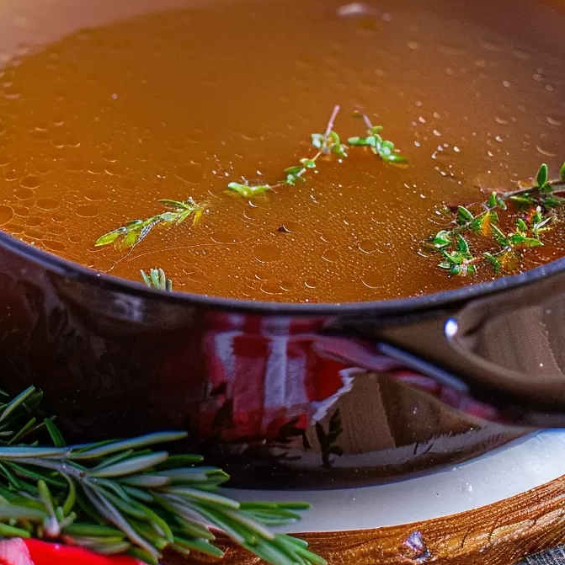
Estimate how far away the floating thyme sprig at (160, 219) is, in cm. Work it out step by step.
Opposite edges: (94, 245), (205, 203)
True span ≈ 3.5 cm
Span in pixels = √((205 − 94)² + (245 − 203)²) = 119 px
Focal length ≈ 2330 px
Distance = focal length × true span ÷ span in pixels = 2330 × 3.5 ÷ 119 = 68.5 cm
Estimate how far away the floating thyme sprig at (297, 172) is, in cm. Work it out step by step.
Opposite edges: (227, 190), (339, 108)
True span ≈ 4.2 cm
Span in pixels = √((339 − 227)² + (190 − 108)²) = 139 px
Distance = focal length × true span ÷ span in pixels = 2330 × 4.2 ÷ 139 = 70.4 cm
